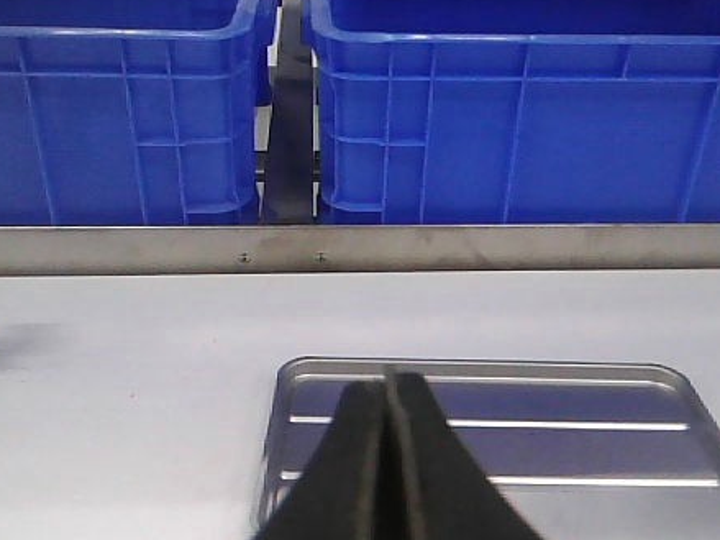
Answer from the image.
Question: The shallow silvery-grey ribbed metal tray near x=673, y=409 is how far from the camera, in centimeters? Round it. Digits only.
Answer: 46

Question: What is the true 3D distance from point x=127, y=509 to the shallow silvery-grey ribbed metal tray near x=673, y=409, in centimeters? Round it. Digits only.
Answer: 29

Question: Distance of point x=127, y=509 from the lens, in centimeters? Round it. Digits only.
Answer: 39

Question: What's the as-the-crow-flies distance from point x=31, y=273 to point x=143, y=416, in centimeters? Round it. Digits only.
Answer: 21

